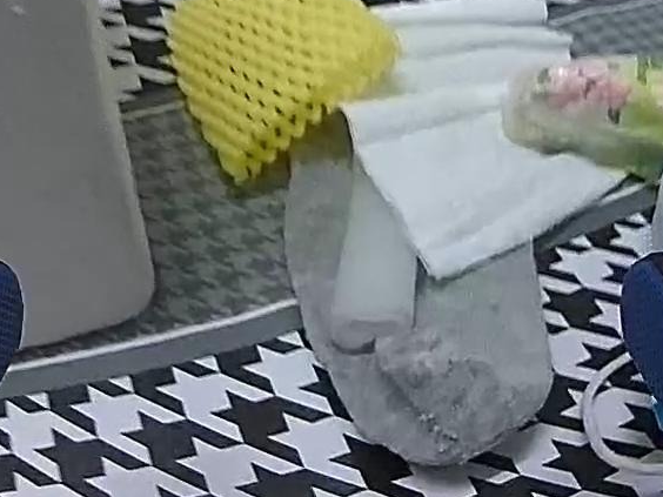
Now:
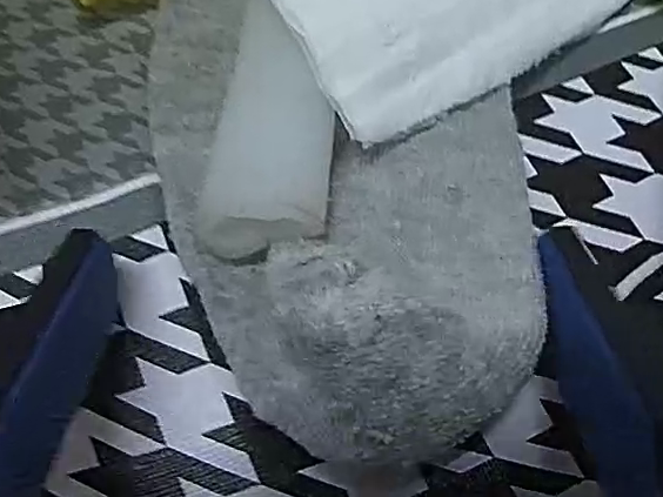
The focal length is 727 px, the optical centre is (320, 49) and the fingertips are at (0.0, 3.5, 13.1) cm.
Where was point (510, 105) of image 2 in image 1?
[533, 254]
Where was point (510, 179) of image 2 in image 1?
[531, 299]
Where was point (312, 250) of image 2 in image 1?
[407, 334]
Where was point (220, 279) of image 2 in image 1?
[341, 362]
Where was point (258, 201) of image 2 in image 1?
[369, 310]
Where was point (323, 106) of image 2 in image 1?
[409, 253]
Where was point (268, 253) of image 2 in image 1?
[375, 343]
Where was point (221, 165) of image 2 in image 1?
[343, 288]
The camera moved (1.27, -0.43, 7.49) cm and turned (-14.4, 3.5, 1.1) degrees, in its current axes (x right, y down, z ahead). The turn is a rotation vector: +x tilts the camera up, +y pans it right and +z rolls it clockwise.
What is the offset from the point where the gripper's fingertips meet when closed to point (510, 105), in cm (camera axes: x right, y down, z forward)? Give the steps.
In image 1: (533, 254)
Lens distortion: too large to triangulate
Depth ≈ 14.3 cm
Right of the camera = (x - centre x) · depth / focal length = (510 - 320) · 14.3 / 727 = 3.7 cm
Down from the camera = (y - centre y) · depth / focal length = (105 - 49) · 14.3 / 727 = 1.1 cm
Offset = (right, down, depth) - fingertips = (3.7, 1.1, 14.3) - (0.0, 3.5, 13.1) = (3.7, -2.4, 1.2) cm
Between the fingers? no
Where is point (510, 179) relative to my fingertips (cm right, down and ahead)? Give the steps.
In image 1: (531, 299)
Lens distortion: too large to triangulate
Depth ≈ 12.6 cm
Right of the camera = (x - centre x) · depth / focal length = (510 - 320) · 12.6 / 727 = 3.3 cm
Down from the camera = (y - centre y) · depth / focal length = (179 - 49) · 12.6 / 727 = 2.3 cm
Offset = (right, down, depth) - fingertips = (3.3, 2.3, 12.6) - (0.0, 3.5, 13.1) = (3.3, -1.2, -0.5) cm
Between the fingers? maybe
